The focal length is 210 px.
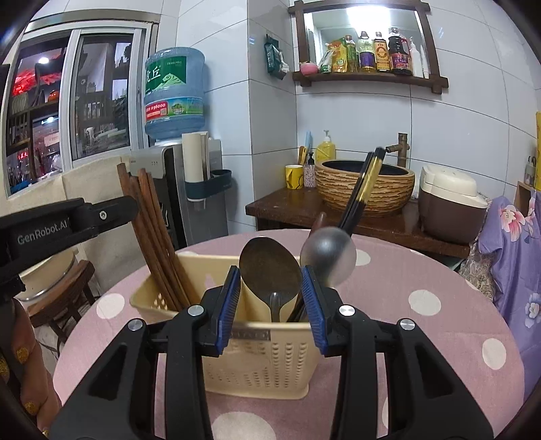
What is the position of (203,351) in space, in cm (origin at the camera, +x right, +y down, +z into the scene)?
(-2.6, 5.0, 6.4)

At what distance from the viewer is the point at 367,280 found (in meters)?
0.35

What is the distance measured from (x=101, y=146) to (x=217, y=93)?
0.59 m

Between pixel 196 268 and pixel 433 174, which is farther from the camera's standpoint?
pixel 433 174

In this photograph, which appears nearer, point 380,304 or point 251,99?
point 380,304

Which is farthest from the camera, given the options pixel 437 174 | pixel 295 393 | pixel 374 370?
pixel 437 174

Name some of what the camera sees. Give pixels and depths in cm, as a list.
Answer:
- round desk (405,291): 30.5 cm
- dark metal spoon (269,270): 12.3 cm
- rice cooker (449,206): 38.6 cm
- cream utensil caddy (260,352): 11.9 cm

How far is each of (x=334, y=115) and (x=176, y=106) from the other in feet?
2.37

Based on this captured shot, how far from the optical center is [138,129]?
790mm

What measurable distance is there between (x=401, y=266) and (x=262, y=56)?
0.89 meters

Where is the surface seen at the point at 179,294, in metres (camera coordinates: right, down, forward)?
(-0.082, 0.068, 0.164)

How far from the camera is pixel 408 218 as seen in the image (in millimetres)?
597

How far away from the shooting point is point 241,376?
143 mm

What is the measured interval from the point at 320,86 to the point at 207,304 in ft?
3.61

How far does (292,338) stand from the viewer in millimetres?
109

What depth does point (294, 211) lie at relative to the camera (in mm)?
700

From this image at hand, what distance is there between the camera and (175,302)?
0.16m

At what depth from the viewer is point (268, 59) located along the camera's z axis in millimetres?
677
